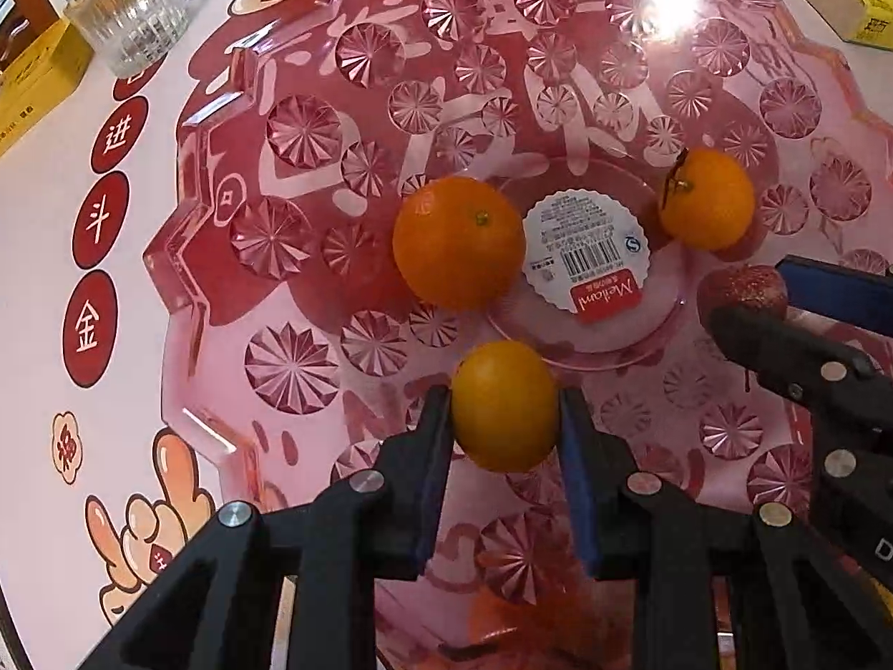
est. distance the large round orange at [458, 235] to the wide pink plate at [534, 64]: 108 millimetres
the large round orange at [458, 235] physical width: 42 millimetres
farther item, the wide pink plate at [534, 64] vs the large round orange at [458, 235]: The wide pink plate
